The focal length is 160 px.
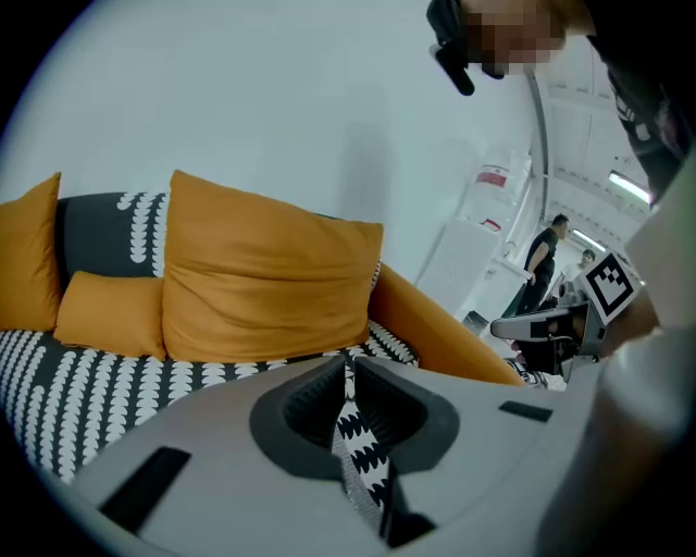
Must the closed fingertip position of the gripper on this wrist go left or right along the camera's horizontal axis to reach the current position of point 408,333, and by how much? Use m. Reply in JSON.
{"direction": "right", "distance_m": 0.161}

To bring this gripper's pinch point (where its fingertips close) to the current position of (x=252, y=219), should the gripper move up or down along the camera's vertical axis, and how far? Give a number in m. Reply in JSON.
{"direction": "up", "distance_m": 0.149}

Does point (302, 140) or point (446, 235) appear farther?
point (446, 235)

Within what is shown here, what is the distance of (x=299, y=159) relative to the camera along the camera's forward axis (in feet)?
1.328

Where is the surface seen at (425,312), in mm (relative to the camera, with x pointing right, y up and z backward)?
(204, -99, -410)

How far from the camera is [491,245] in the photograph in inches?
23.38

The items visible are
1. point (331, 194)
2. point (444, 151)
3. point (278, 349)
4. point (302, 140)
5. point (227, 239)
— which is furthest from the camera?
point (444, 151)

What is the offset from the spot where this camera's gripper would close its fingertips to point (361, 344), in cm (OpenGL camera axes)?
(2.5, -13.3, -31.5)

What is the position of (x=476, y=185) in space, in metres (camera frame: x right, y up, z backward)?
(0.628, 0.446, -0.629)

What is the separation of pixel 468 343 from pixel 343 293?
1.025 ft

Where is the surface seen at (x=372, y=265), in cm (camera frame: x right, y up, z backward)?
(5.6, 2.4, -39.5)

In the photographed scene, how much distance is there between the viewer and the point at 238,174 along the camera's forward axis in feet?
1.146

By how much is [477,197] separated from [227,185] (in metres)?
0.963

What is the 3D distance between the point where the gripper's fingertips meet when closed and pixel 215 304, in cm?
26.5

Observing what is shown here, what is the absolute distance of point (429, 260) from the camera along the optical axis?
34.33 inches

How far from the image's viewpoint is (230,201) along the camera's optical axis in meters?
0.230

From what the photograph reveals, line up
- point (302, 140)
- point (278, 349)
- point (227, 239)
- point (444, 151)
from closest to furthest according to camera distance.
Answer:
point (227, 239), point (278, 349), point (302, 140), point (444, 151)

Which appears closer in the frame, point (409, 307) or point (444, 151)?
point (409, 307)

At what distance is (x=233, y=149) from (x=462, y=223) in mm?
934

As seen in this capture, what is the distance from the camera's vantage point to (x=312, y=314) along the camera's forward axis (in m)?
0.332

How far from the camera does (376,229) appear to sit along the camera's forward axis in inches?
15.61

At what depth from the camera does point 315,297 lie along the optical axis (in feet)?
1.071

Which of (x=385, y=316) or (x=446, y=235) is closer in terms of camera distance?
(x=385, y=316)

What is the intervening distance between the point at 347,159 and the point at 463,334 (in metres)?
0.600

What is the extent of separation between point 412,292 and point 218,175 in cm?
63.2

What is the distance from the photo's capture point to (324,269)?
1.049ft

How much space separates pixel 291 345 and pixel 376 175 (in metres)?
0.598
